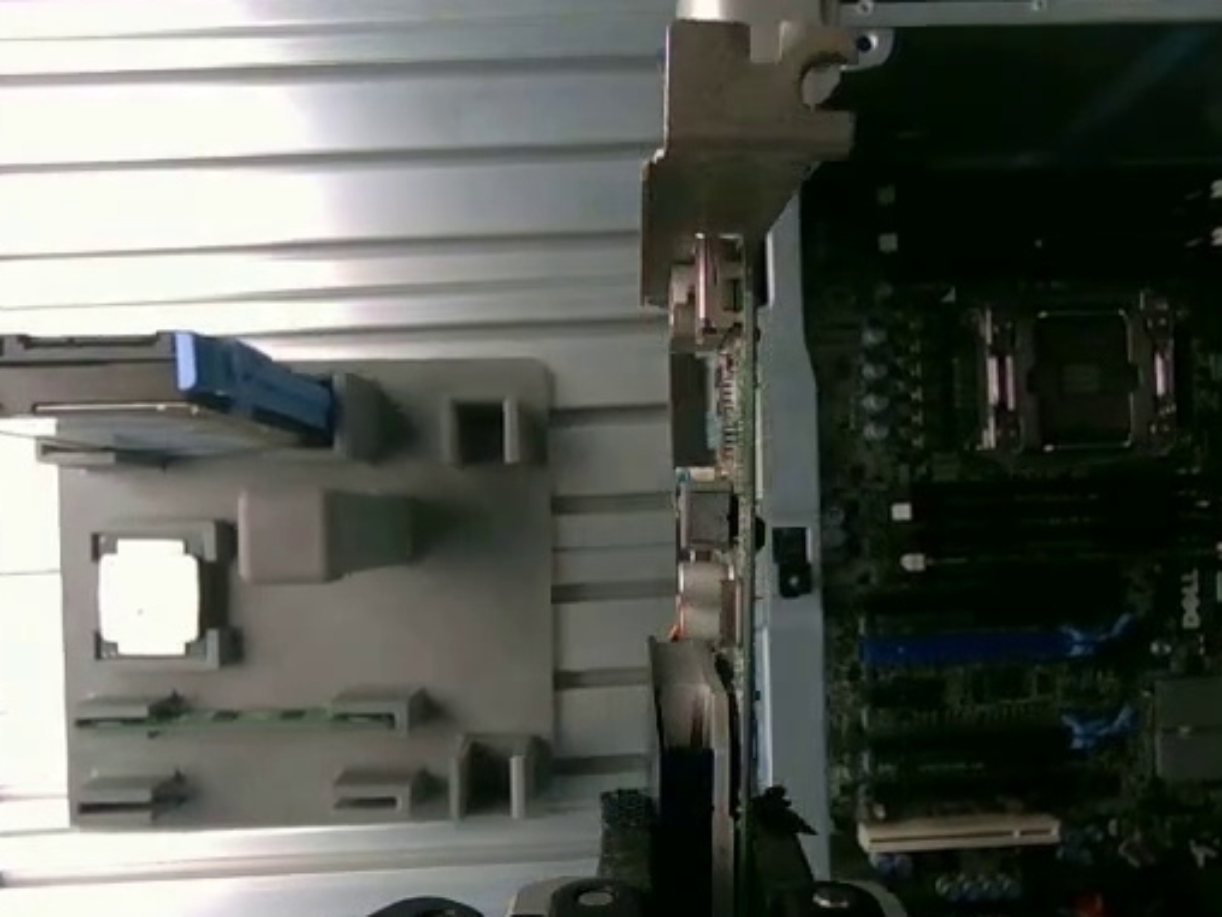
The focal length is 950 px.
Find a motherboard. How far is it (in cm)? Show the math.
Location: (1102, 388)
Opposite edges: (1092, 864), (1102, 174)
Span in the image = √((1102 − 1092)² + (864 − 174)²) = 690 px
Physical span ≈ 30.5 cm
Distance from the camera = focal length × physical span ÷ span in the image = 950 × 30.5 ÷ 690 = 42.0 cm
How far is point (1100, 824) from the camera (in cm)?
42.3
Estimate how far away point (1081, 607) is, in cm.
41.8
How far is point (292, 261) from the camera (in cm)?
42.6
